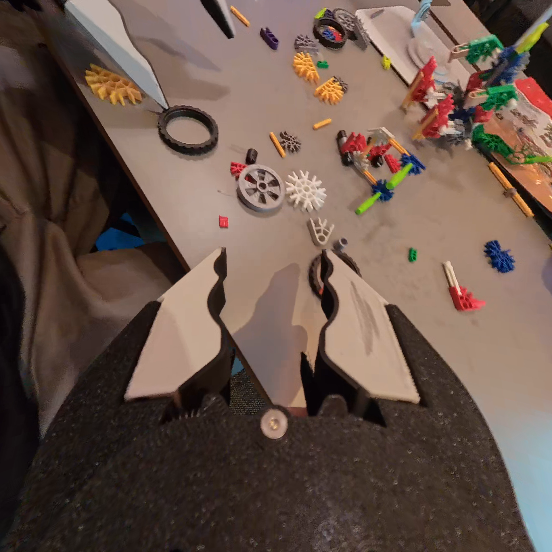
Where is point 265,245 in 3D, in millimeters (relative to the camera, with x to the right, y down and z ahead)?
(-8, -24, 179)

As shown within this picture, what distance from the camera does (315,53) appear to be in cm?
26.6

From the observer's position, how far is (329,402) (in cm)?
5.9

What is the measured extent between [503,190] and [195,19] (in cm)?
41.6

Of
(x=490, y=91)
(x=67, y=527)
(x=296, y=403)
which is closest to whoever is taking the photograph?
(x=67, y=527)

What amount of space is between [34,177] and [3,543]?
26.5cm

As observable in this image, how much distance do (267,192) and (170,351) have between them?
0.153m

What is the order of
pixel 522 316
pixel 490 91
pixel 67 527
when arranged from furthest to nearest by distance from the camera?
pixel 522 316 > pixel 490 91 > pixel 67 527

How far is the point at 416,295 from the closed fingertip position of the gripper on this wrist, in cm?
14.2

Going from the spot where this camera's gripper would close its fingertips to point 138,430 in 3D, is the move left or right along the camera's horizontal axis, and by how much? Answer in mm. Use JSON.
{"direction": "left", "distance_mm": 32}

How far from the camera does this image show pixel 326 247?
0.195 m

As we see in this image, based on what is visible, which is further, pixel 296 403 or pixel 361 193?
pixel 361 193

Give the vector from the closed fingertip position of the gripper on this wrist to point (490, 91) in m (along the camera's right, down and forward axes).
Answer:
(0.201, -0.159, 0.065)

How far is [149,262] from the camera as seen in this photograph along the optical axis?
23.8 centimetres

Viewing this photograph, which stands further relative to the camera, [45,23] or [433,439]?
[45,23]

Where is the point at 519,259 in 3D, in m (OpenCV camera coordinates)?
(0.285, -0.020, 0.272)

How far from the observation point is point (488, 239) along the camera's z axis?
0.266m

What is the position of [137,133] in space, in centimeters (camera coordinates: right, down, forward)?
(-10.4, -10.7, 17.4)

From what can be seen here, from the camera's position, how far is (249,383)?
840mm

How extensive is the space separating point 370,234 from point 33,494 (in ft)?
0.757

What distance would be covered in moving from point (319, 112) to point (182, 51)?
0.139 metres

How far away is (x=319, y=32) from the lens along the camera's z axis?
27.7cm

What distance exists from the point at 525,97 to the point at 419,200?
16.51 inches

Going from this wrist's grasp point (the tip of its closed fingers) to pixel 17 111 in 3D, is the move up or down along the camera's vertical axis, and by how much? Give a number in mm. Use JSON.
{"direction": "up", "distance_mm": 127}

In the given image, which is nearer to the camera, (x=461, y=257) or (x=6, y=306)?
(x=6, y=306)

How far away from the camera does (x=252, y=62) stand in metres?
0.235

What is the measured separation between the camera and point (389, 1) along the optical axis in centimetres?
37.9
